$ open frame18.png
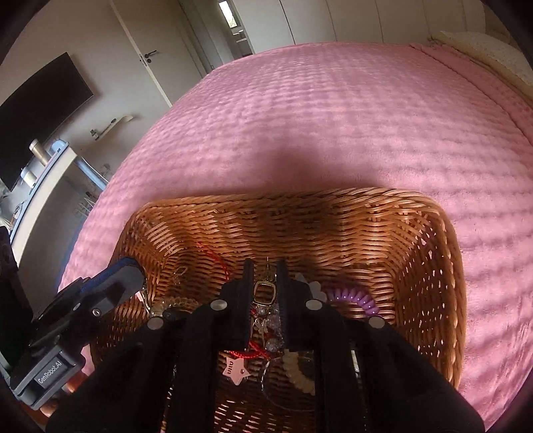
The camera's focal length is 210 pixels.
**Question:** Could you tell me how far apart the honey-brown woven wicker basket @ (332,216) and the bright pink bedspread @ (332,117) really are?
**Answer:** 22.2 cm.

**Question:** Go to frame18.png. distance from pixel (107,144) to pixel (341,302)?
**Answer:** 186.3 cm.

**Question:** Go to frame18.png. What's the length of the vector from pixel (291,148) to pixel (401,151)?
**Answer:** 14.9 cm.

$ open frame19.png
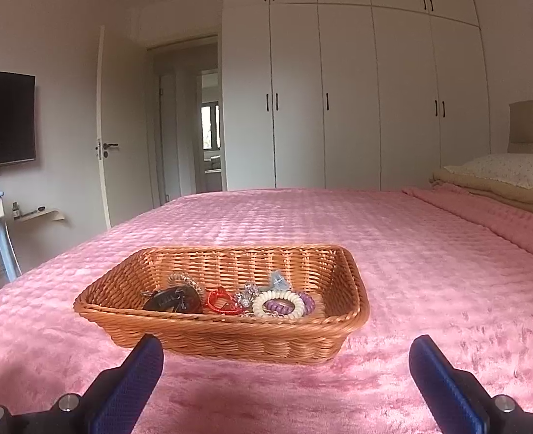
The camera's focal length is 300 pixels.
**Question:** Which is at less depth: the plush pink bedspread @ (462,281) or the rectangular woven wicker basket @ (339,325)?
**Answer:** The rectangular woven wicker basket.

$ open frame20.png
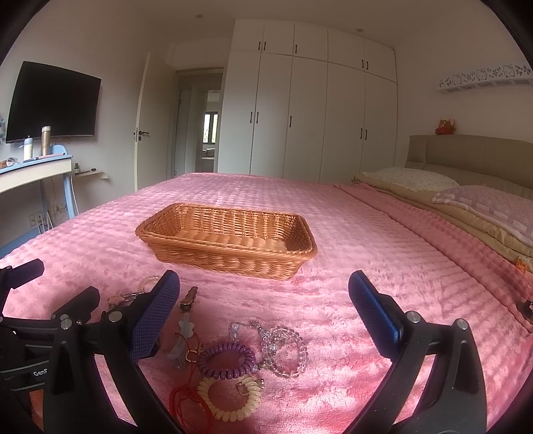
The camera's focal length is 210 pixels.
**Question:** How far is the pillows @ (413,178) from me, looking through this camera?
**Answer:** 95.1 cm.

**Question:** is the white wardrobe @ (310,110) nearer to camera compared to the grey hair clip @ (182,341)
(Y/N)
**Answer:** N.

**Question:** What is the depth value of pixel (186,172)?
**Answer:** 384.5 cm.

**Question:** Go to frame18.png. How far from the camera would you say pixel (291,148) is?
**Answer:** 26.5 cm.

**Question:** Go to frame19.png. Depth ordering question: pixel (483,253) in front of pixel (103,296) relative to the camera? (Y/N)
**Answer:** N.

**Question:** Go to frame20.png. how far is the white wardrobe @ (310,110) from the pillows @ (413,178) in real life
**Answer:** 143.9 cm.

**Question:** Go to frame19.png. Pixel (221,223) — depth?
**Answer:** 80.5 cm.

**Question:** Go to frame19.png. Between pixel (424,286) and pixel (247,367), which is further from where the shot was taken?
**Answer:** Pixel (424,286).

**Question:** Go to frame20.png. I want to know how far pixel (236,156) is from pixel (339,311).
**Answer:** 208.9 cm.

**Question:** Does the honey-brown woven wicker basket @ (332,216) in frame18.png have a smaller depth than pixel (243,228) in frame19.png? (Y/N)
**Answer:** Y.

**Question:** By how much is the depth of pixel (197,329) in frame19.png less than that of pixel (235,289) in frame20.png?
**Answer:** 5.0 cm.

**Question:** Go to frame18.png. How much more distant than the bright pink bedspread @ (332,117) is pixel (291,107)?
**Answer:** 5.1 cm.

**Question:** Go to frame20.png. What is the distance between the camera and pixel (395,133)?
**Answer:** 200.9 cm.

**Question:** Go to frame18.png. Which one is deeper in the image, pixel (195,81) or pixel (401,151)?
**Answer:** Pixel (195,81).

